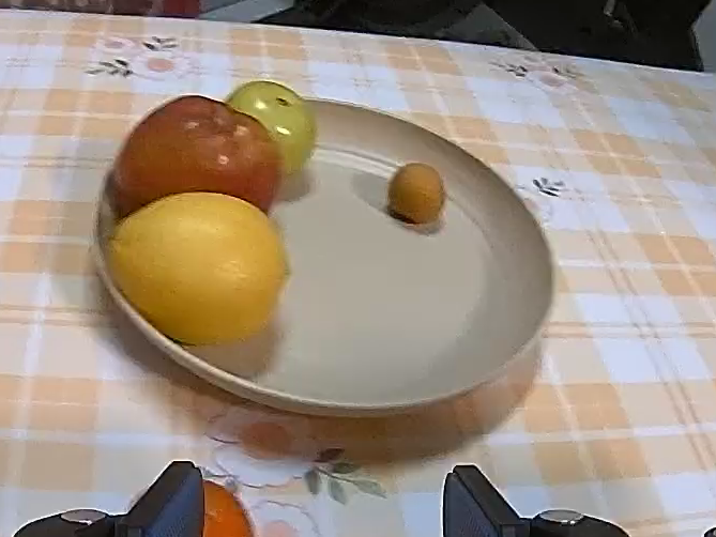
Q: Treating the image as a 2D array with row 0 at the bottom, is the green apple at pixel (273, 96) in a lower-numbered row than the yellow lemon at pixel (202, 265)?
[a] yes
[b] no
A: b
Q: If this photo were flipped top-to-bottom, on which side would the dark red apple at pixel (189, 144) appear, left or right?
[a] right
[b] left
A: b
